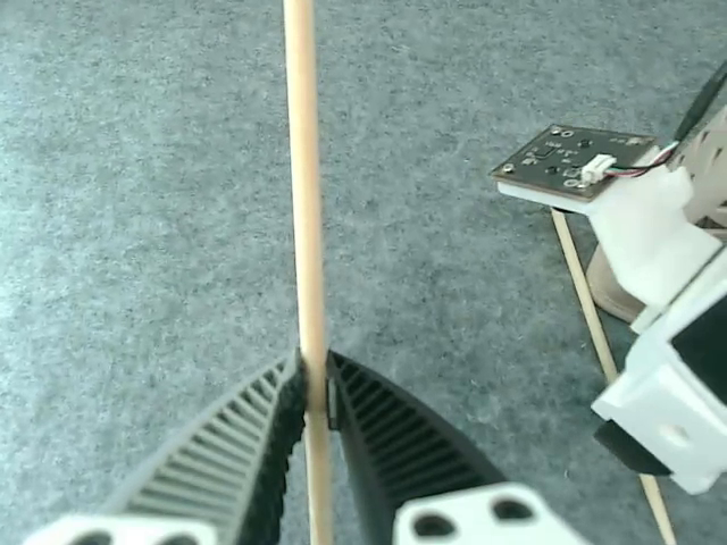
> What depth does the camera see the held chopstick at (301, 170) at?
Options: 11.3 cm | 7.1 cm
11.3 cm
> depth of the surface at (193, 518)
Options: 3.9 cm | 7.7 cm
7.7 cm
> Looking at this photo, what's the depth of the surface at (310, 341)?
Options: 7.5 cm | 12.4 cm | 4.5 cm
12.4 cm
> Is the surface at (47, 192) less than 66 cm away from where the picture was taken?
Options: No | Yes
Yes
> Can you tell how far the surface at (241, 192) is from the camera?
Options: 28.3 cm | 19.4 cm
28.3 cm
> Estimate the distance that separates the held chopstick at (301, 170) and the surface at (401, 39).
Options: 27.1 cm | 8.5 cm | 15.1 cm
27.1 cm
